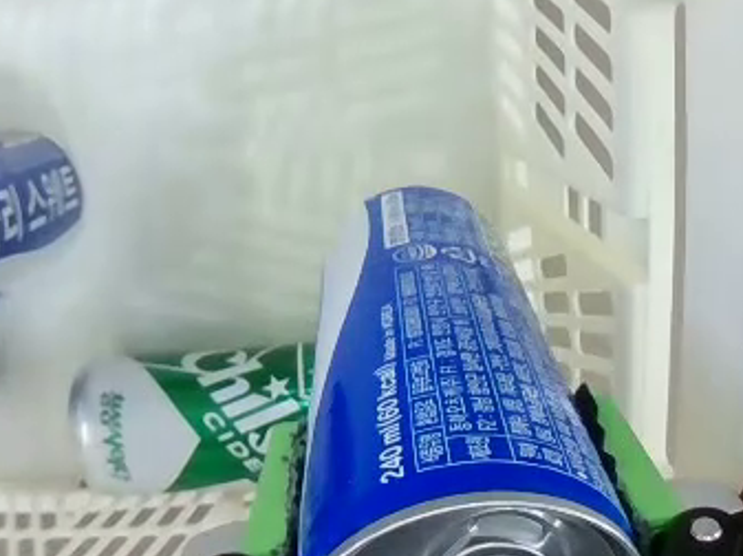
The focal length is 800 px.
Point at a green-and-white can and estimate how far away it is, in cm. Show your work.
Pixel: (179, 422)
Opposite edges: (189, 354), (199, 486)
Size in the image = √((199 − 189)² + (486 − 354)²) = 132 px
Physical size ≈ 4.7 cm
Depth = focal length × physical size / size in the image = 800 × 4.7 / 132 = 28.5 cm
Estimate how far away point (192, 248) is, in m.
0.297
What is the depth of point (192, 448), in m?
0.260
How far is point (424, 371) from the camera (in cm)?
12.2
